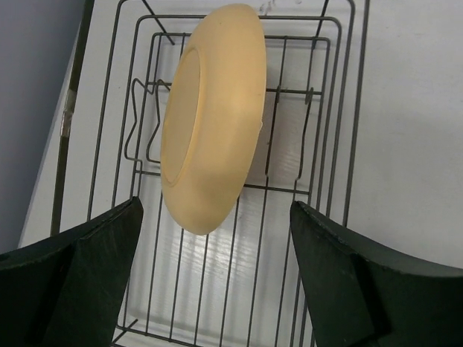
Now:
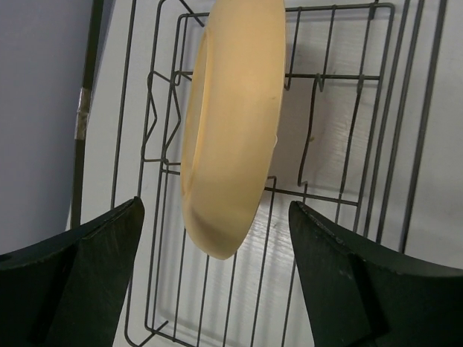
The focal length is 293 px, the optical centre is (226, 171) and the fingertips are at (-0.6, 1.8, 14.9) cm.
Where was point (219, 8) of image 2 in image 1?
[208, 30]
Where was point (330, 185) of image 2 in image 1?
[286, 179]
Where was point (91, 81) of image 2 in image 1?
[77, 84]
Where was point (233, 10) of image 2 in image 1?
[225, 32]
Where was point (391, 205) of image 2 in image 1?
[334, 195]
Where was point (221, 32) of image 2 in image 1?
[215, 48]
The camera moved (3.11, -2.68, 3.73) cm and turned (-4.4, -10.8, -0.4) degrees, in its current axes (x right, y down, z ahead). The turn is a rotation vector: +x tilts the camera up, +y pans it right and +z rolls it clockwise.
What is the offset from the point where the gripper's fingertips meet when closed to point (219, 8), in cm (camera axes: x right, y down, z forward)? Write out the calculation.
Same point in image 1: (208, 30)
Lens distortion: small
Corrected for the turn = (208, 30) rotated by (4.4, 10.8, 0.4) degrees = (265, 0)
Parallax in x = 265 - 219 = 46 px
Pixels from centre = 265 - 226 = 39 px
Depth = (focal length * move right - pixels from centre * move ahead) / parallax = (293 * 3.11 - 39 * 3.73) / 46 = (911.23 - 145.47) / 46 = 765.76 / 46 = 16.6 cm
Right of the camera = (x - centre x) * depth / focal length = (219 - 226) * 16.6 / 293 = -0.4 cm
Down from the camera = (y - centre y) * depth / focal length = (8 - 171) * 16.6 / 293 = -9.2 cm
From the fingertips = (right, down, depth) - fingertips = (-0.4, -9.2, 16.6) - (-0.6, 1.8, 14.9) = (0.2, -11.0, 1.7) cm
If I closed now, would that point be between the fingertips? no
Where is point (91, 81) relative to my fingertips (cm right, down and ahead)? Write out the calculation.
Same point in image 1: (77, 84)
Lens distortion: small
Corrected for the turn = (77, 84) rotated by (4.4, 10.8, 0.4) degrees = (139, 65)
Parallax in x = 139 - 91 = 48 px
Pixels from centre = 139 - 226 = -87 px
Depth = (focal length * move right - pixels from centre * move ahead) / parallax = (293 * 3.11 - (-87) * 3.73) / 48 = (911.23 - (-324.51)) / 48 = 1235.74 / 48 = 25.7 cm
Right of the camera ~ -12.1 cm
Down from the camera ~ -8.0 cm
From the fingertips = (right, down, depth) - fingertips = (-12.1, -8.0, 25.7) - (-0.6, 1.8, 14.9) = (-11.5, -9.8, 10.8) cm
If I closed now, would that point be between the fingertips? no
